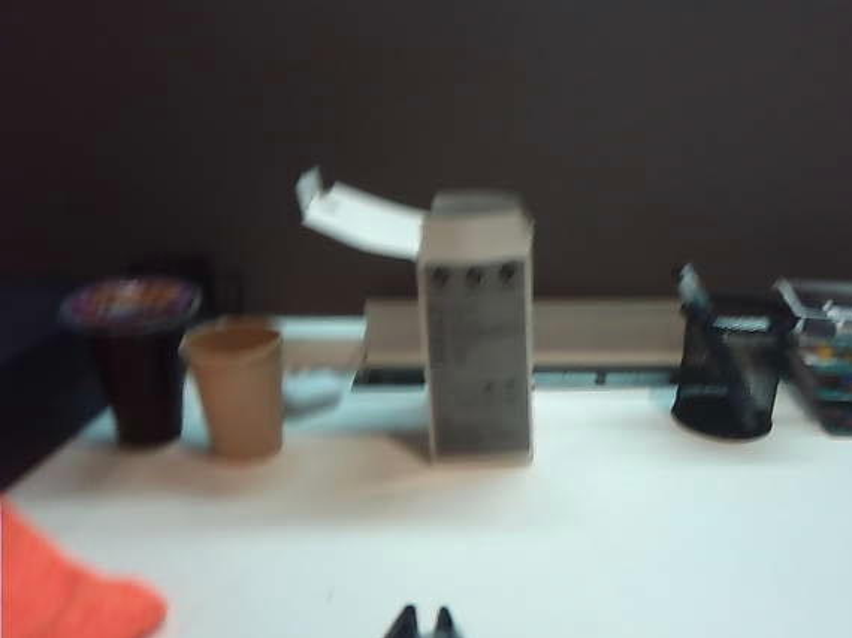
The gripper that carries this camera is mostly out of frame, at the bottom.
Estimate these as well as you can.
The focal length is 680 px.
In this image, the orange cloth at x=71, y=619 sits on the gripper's left.
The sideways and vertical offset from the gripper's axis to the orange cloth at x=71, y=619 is 21.3 cm left and 21.3 cm down.
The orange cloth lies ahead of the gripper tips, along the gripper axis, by 18.0 cm.
